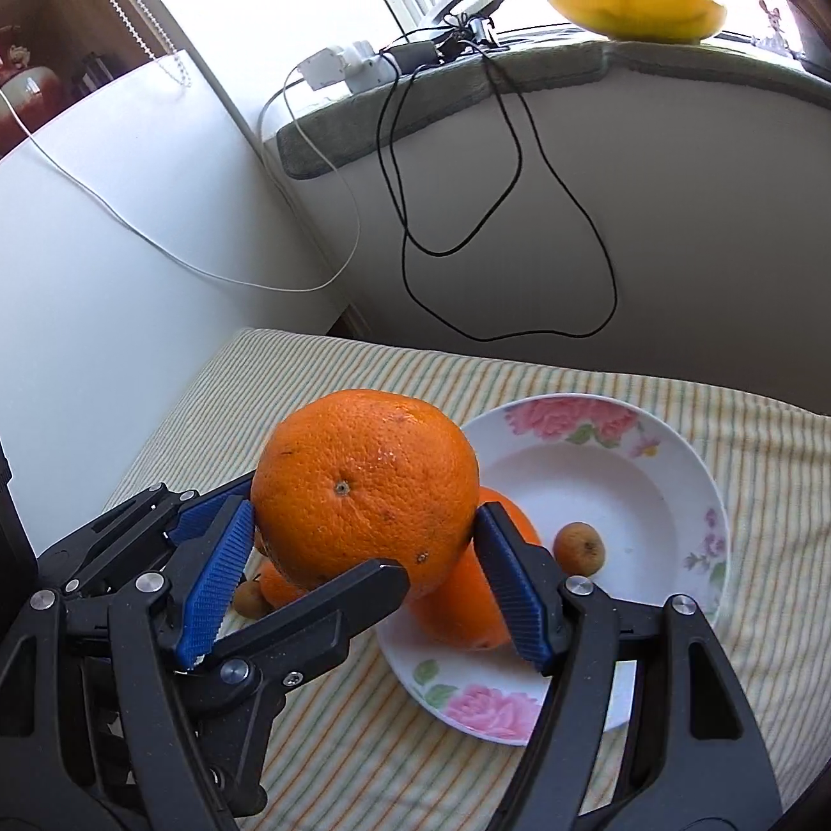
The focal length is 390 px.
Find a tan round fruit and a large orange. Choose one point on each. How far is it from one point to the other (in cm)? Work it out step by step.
Tan round fruit: pixel (579, 549), depth ~ 15.0 cm
Large orange: pixel (365, 474), depth ~ 10.2 cm
Gap across the image ~ 10.9 cm
Depth gap = 15.0 - 10.2 = 4.8 cm
Distance = sqrt(gap across the image**2 + depth gap**2) = sqrt(10.9**2 + 4.8**2) = 11.9 cm
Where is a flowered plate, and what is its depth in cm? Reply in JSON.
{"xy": [593, 459], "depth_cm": 18.3}
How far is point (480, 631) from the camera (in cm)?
12.7
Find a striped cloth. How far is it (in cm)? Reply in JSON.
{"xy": [341, 739], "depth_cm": 15.4}
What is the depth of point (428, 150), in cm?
34.6
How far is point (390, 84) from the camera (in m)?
0.310
